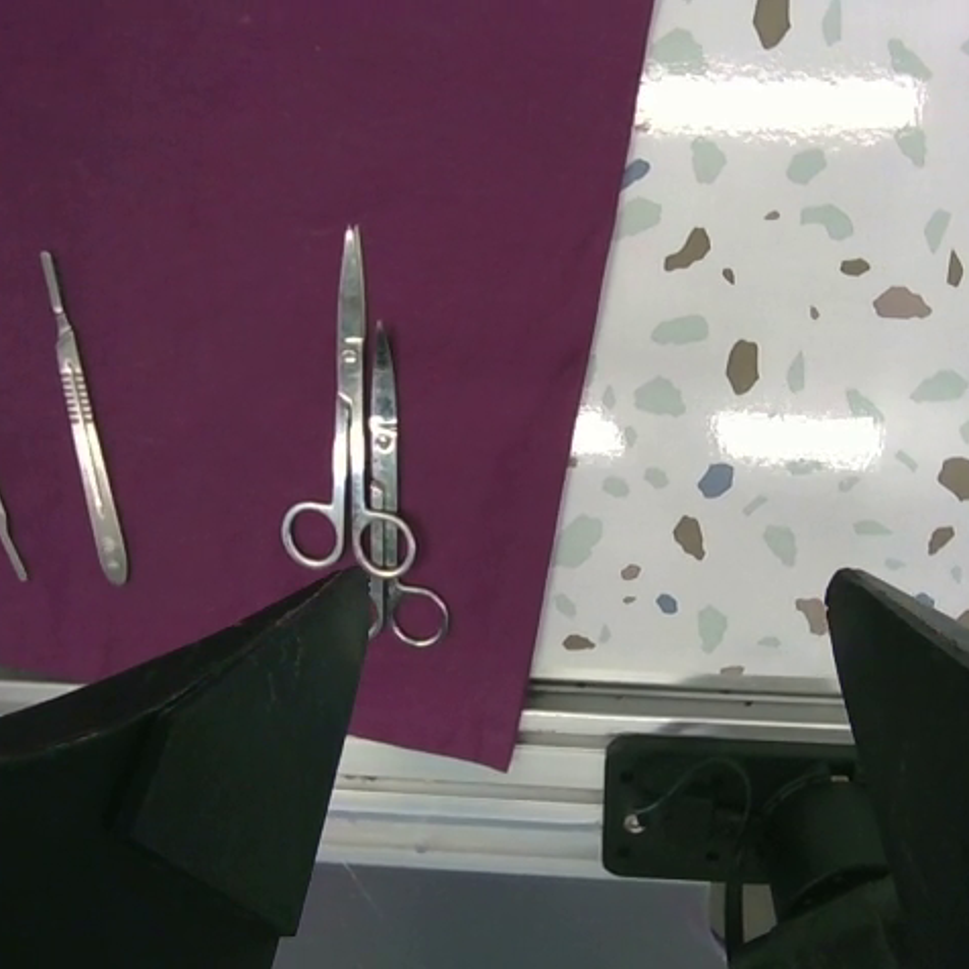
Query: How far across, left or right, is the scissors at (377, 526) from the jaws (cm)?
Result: left by 9 cm
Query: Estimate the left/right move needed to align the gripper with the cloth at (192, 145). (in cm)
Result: left by 15 cm
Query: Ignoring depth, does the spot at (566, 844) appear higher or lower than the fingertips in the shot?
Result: lower
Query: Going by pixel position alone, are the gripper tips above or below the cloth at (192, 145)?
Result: below
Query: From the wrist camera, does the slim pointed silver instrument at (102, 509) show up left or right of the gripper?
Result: left
